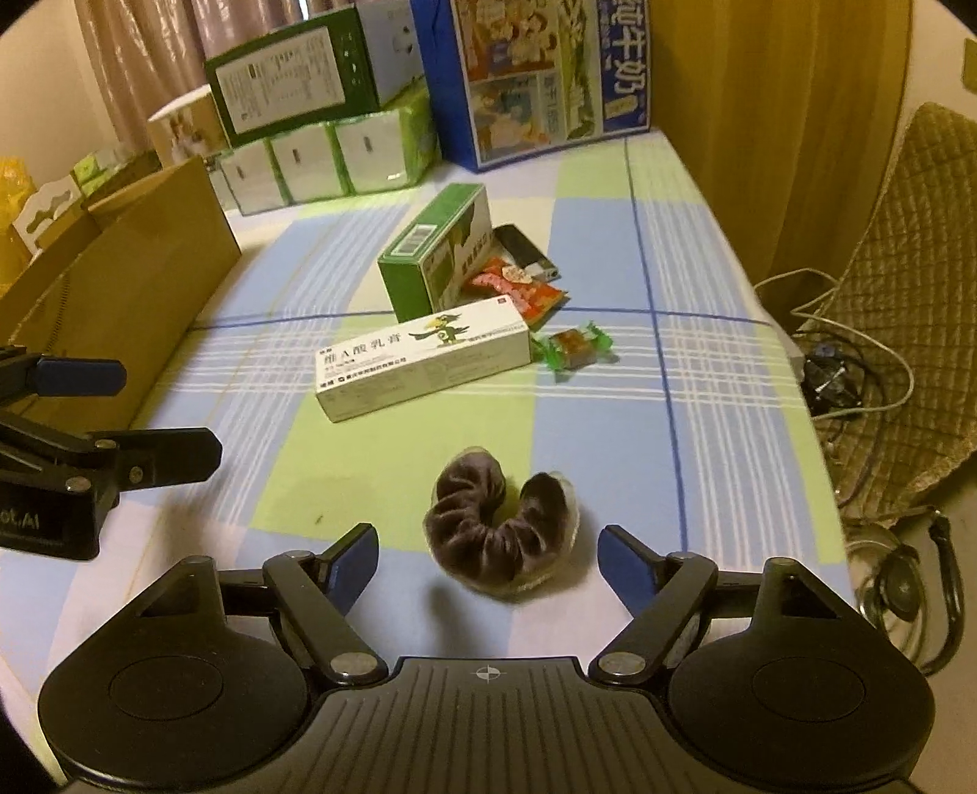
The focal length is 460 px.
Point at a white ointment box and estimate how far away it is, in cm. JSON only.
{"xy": [423, 367], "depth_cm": 25.3}
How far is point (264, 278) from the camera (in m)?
0.383
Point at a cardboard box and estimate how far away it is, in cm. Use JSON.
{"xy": [132, 306], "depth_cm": 27.5}
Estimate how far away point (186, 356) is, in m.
0.328
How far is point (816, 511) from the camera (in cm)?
18.8
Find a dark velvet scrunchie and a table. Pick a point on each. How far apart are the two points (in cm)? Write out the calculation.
Dark velvet scrunchie: at (502, 530), depth ≈ 17.1 cm
Table: at (611, 428), depth ≈ 23.7 cm
Gap in the image plane ≈ 7.1 cm
Depth gap = 23.7 - 17.1 = 6.6 cm
Distance = √(gap in the image plane² + depth gap²) = √(7.1² + 6.6²) = 9.7 cm
